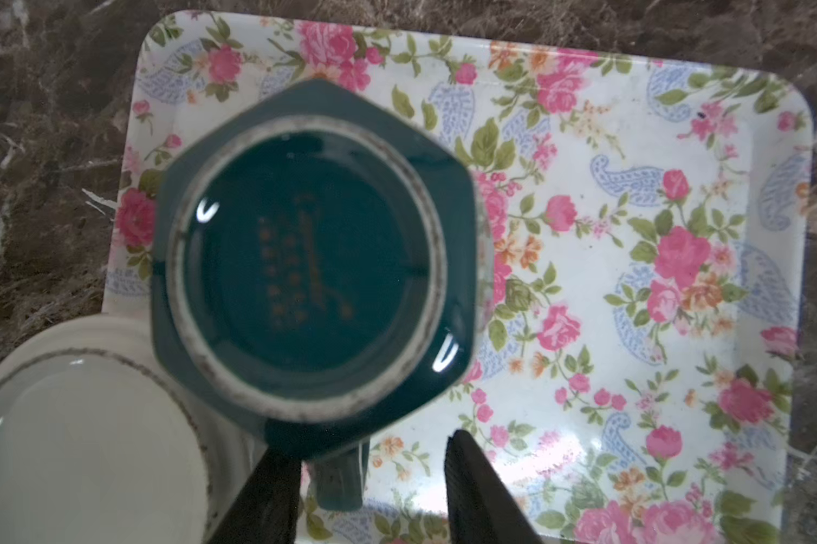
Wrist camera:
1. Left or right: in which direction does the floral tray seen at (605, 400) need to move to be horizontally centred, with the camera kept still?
left
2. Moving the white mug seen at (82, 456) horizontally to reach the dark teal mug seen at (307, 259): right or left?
right
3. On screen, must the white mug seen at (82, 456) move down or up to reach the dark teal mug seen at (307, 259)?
up
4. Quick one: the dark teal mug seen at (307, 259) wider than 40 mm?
yes
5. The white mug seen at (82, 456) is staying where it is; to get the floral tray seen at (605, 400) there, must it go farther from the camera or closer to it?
closer
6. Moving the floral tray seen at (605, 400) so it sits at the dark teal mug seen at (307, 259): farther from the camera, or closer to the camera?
closer
